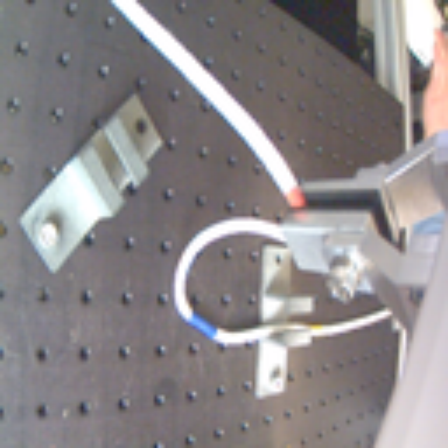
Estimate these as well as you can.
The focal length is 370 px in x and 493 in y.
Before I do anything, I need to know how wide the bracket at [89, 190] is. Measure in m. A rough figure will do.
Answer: It's about 0.03 meters across.
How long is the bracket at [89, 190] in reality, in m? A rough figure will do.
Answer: 0.09 meters, roughly.
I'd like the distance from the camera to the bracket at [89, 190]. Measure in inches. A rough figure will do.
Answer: That's 8 inches.
